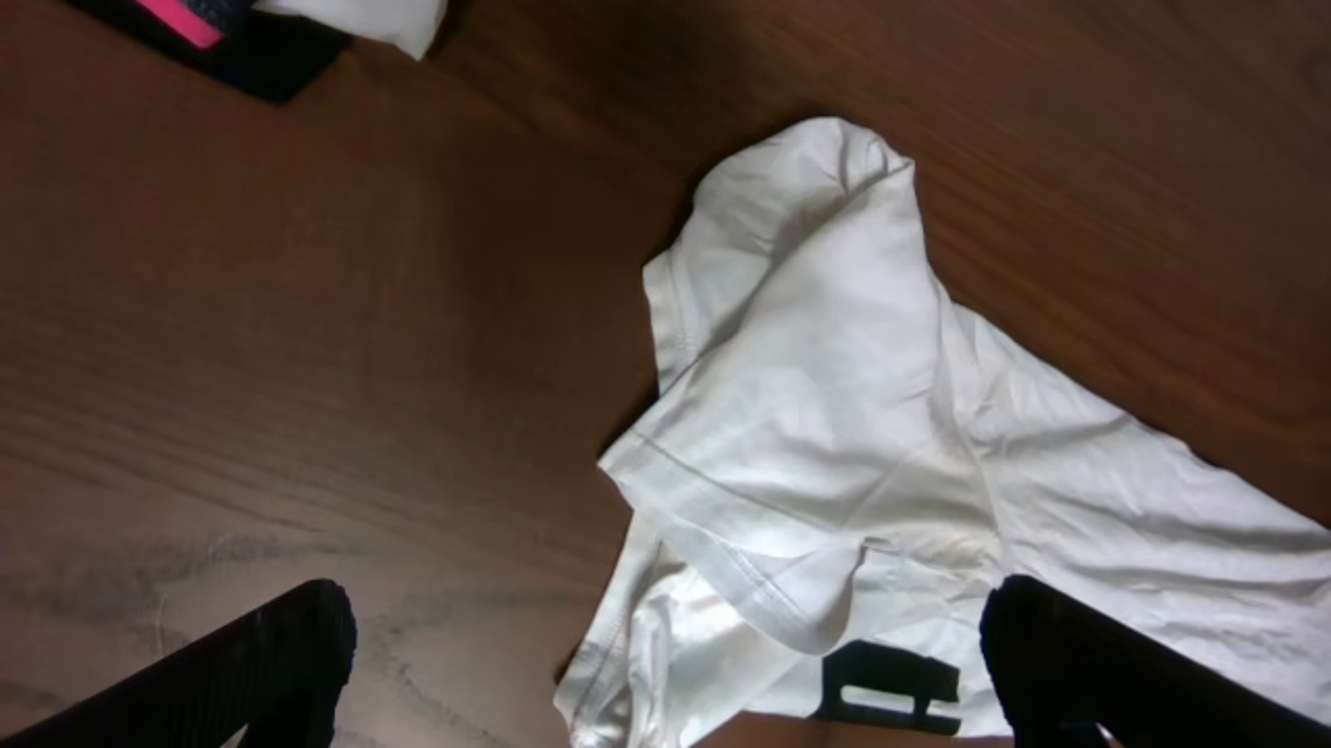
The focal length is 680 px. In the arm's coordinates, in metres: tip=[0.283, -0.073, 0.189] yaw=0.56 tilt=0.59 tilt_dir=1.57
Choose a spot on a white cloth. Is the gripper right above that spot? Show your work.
White cloth: at (870, 464)
Where the gripper would land: (506, 472)
Offset right in the image ~ 0.163 m
Offset up in the image ~ 0.002 m
Image right, in the arm's axes = (cos(yaw), sin(yaw)) = (cos(0.56), sin(0.56)) = (0.847, 0.531)
Image up, in the arm's axes = (-sin(yaw), cos(yaw)) = (-0.531, 0.847)
Move = offset right * image right + offset up * image up = 0.163 * (0.847, 0.531) + 0.002 * (-0.531, 0.847) = (0.137, 0.088) m
Target = tip + move = (0.283, -0.073) + (0.137, 0.088) = (0.420, 0.015) m
Length of the move = sqrt(0.137**2 + 0.088**2) = 0.163 m
Lined up (within 0.02 m)? 0.163 >= 0.02, so no
